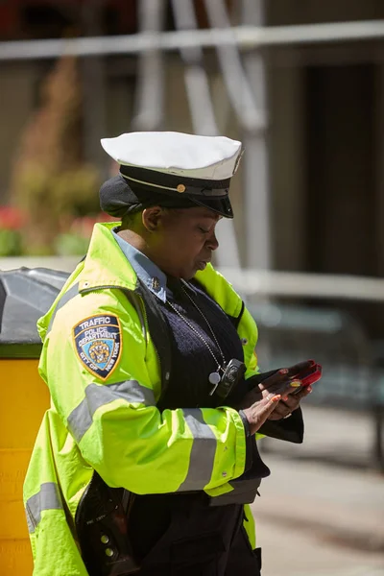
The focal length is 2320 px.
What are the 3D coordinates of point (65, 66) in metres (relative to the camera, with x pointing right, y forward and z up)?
(-1.17, 21.48, 2.05)

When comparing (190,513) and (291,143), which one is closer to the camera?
(190,513)

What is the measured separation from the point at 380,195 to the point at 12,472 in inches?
656

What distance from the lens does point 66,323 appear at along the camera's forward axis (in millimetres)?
4934

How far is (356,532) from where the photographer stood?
12.2 m

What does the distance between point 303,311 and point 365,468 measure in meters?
2.46

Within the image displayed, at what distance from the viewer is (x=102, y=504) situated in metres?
5.03

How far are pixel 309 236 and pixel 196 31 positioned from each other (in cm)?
624

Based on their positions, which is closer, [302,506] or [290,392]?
[290,392]

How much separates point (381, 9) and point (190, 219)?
54.7 feet

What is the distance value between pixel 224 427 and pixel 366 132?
58.4 ft

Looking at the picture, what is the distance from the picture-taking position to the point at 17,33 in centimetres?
2339

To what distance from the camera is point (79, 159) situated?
22.5 meters

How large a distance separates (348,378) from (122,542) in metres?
11.1

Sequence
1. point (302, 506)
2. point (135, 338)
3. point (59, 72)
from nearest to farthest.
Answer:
point (135, 338)
point (302, 506)
point (59, 72)

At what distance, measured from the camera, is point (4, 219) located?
17.0 meters

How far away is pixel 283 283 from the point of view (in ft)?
56.4

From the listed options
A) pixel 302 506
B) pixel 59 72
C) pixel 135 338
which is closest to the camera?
pixel 135 338

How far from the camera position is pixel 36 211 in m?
21.2

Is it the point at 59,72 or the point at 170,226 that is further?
the point at 59,72

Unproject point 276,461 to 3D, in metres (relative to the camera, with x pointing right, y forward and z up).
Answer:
(0.57, 15.52, -1.16)

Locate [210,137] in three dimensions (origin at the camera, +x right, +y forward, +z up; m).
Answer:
(0.04, 5.27, 0.34)

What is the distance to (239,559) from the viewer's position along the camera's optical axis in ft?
18.2
